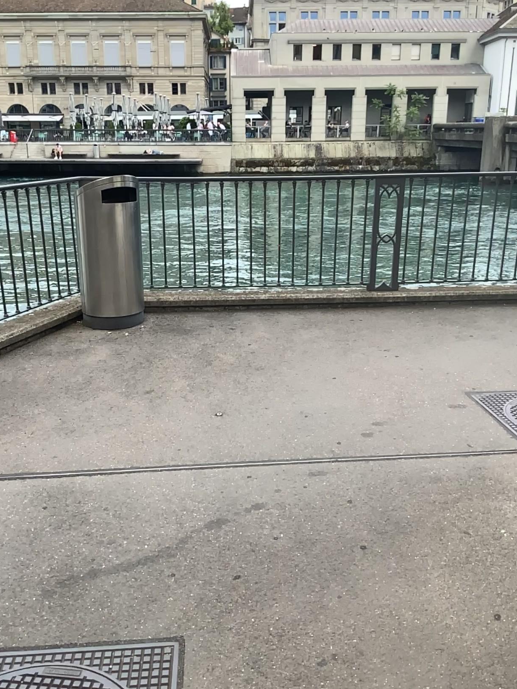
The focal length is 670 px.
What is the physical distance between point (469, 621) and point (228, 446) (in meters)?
1.48

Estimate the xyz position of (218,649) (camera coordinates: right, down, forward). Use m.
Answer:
(-0.12, 0.93, 2.09)

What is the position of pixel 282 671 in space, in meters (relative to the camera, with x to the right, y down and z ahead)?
(0.07, 0.96, 2.00)

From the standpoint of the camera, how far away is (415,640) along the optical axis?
2.10m

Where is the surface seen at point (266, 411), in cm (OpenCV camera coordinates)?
(4, 37, 376)

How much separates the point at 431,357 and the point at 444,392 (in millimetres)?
603

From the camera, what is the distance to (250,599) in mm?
2292

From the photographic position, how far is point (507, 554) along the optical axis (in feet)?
8.16

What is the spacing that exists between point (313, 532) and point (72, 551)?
92cm

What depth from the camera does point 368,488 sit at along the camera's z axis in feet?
9.67

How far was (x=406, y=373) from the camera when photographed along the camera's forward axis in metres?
4.27

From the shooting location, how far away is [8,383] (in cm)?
415

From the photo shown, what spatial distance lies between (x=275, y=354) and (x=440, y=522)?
216 cm

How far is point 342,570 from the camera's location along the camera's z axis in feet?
7.94

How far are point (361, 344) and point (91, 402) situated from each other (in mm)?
1963

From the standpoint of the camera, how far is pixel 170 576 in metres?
2.42

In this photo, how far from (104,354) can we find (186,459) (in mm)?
1698

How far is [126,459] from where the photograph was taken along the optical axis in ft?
10.6

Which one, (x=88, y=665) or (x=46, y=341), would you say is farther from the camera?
(x=46, y=341)
